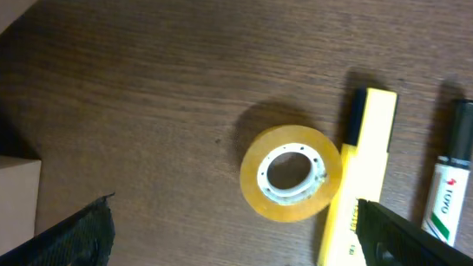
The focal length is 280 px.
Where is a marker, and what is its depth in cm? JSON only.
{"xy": [445, 198], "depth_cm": 15.5}
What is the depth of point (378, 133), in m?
0.16
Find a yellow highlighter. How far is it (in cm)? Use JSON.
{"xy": [364, 151], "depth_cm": 15.7}
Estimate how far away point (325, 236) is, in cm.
16.6
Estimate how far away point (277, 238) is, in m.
0.18
